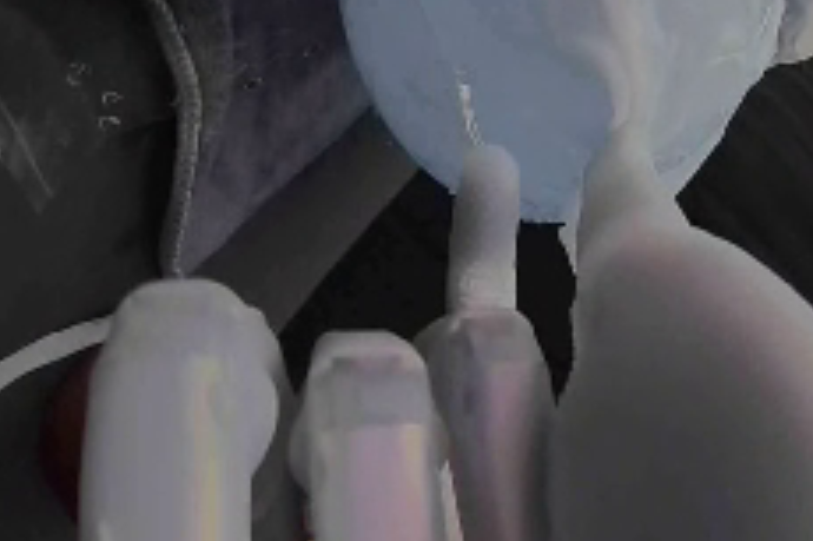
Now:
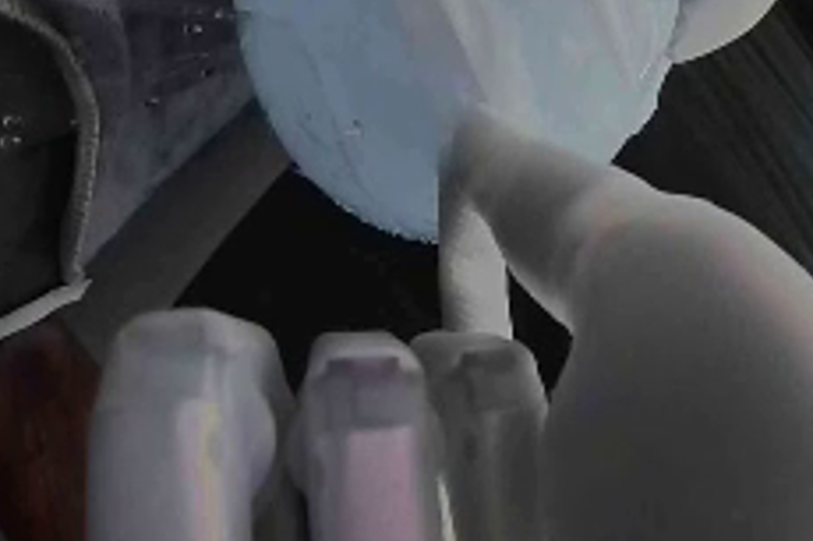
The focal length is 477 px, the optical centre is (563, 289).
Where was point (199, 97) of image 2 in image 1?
[302, 110]
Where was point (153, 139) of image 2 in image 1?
[257, 151]
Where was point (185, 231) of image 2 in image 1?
[288, 260]
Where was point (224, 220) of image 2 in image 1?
[327, 254]
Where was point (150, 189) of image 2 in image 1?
[252, 205]
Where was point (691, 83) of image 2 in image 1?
[778, 111]
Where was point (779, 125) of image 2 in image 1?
out of view
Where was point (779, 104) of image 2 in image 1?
out of view
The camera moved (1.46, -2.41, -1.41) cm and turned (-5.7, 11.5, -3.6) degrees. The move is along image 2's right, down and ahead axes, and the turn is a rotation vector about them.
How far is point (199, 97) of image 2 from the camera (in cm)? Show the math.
Same point in image 1: (302, 110)
Lens distortion: too large to triangulate
Estimated depth ≈ 18.9 cm
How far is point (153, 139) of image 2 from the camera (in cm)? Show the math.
Same point in image 1: (257, 151)
Lens distortion: too large to triangulate
Estimated depth ≈ 17.0 cm
